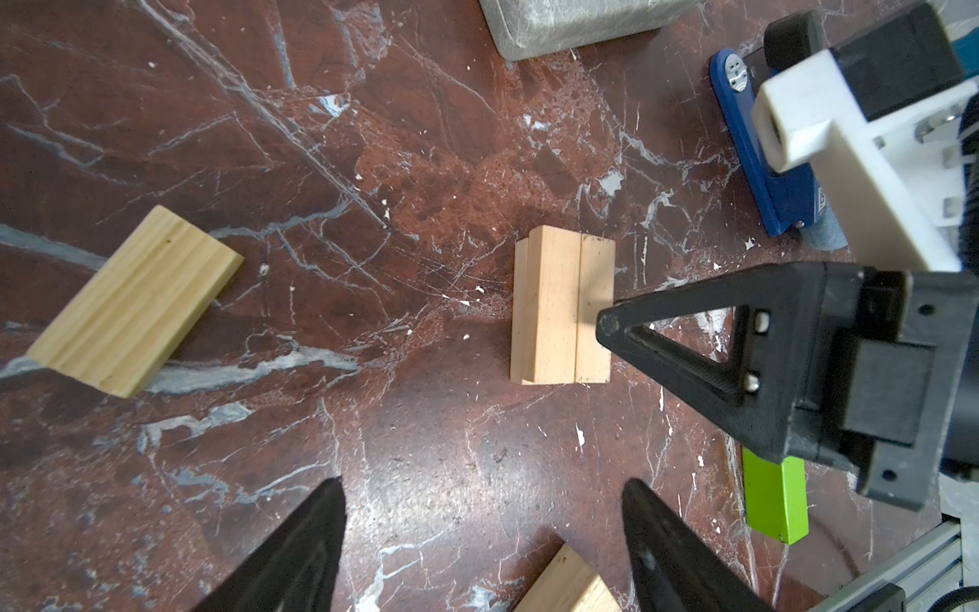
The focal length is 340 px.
1. With y growing downward, would a filter keeping objects whose y is smaller than the y of the grooved pale block at (593, 362) keep the lime green block at (776, 504)?
No
2. With 12 o'clock as straight ahead, which is closer to the direction of the lime green block at (776, 504) for a viewer in front of the camera looking back at it: 3 o'clock or 9 o'clock?
9 o'clock
3. In OpenGL-style texture coordinates with v = 0 at the bottom of the image, which has the greater v, the lime green block at (776, 504) or the grooved pale block at (593, 362)?
The grooved pale block
4. If the pale wood block at (110, 340) were removed, would the number of items to the right of the gripper, from the camera's view, go down?
No
5. If the pale wood block at (110, 340) were spun around to face directly away from the lime green block at (776, 504), which side of the picture would it be facing, left or right?
Left
